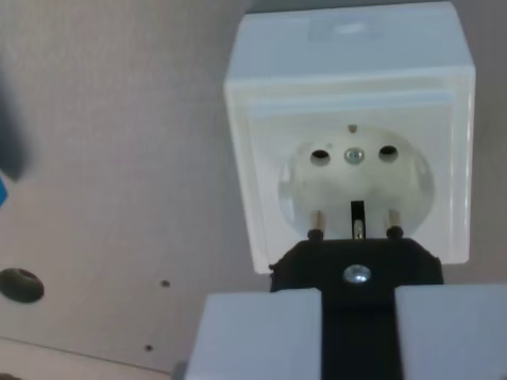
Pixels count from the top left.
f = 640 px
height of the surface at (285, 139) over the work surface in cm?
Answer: 5.1
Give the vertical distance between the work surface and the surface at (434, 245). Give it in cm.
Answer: 5.0
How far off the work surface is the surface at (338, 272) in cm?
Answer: 9.7
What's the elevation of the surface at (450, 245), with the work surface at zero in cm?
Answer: 4.9
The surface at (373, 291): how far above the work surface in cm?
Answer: 10.2
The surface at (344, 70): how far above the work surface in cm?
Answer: 4.4
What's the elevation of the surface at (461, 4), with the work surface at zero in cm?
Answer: 0.0
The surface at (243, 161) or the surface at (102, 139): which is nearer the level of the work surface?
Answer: surface at (102, 139)
